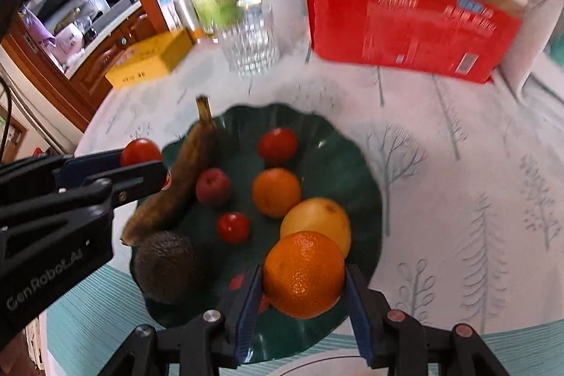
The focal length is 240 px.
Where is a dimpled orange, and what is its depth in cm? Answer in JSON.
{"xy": [304, 274], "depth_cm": 10.4}
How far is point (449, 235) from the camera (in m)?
0.191
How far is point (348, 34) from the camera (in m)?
0.225
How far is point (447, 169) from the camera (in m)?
0.213
